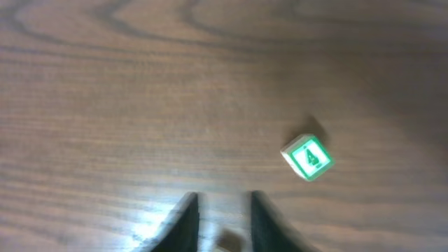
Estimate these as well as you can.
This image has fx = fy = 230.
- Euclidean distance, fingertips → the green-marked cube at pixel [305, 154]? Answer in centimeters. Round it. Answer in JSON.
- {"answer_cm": 13}
